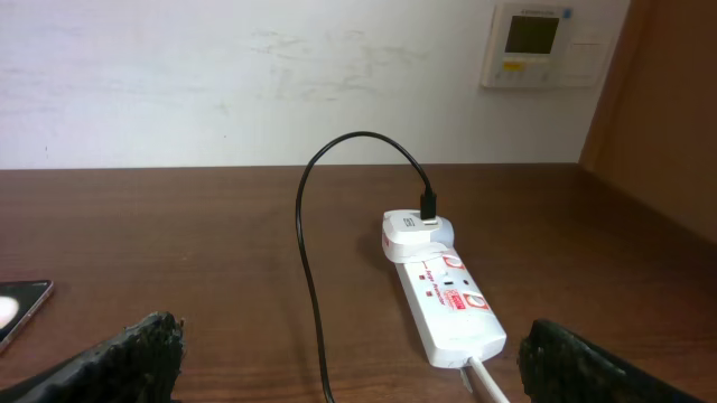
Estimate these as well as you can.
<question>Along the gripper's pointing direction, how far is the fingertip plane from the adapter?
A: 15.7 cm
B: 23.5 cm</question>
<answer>B</answer>
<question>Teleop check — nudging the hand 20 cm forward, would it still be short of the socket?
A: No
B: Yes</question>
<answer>A</answer>
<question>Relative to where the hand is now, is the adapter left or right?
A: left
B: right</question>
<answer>B</answer>
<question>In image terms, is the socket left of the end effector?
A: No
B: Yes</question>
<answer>A</answer>
